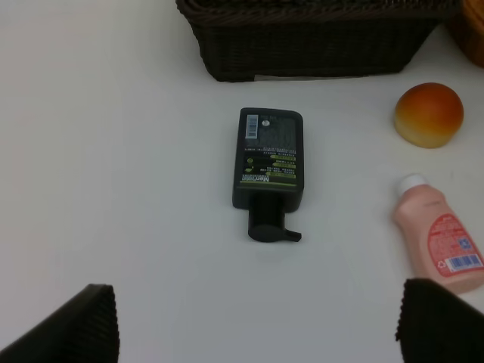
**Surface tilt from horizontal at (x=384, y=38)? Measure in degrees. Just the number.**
81

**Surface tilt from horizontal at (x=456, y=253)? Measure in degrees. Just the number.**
7

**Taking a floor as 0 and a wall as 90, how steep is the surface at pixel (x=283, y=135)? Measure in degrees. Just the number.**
2

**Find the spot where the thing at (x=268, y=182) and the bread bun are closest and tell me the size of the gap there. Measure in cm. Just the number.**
10.7

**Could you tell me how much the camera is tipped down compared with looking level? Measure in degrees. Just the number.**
55

